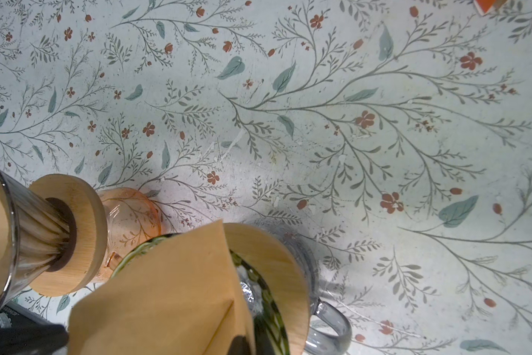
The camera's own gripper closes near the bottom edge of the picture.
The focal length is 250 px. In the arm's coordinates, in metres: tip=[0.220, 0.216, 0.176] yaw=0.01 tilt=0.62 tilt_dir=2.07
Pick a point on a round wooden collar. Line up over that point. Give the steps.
Round wooden collar: at (68, 188)
Where the gripper would land: (280, 303)
Offset right in the picture ~ -0.183 m
Offset up in the picture ~ 0.071 m
Picture right, in the arm's axes = (cos(yaw), sin(yaw)) = (cos(0.01), sin(0.01)) = (1.000, 0.010)
Picture up, in the arm's axes = (-sin(yaw), cos(yaw)) = (-0.010, 1.000)
Move = offset right * picture right + offset up * picture up = -0.183 * (1.000, 0.010) + 0.071 * (-0.010, 1.000) = (-0.184, 0.069) m
Goal = tip + move = (0.220, 0.216) + (-0.184, 0.069) = (0.036, 0.285) m
Length of the move = sqrt((-0.184)**2 + 0.069**2) = 0.197 m
Lined up already (within 0.02 m)? 0.197 >= 0.02, so no
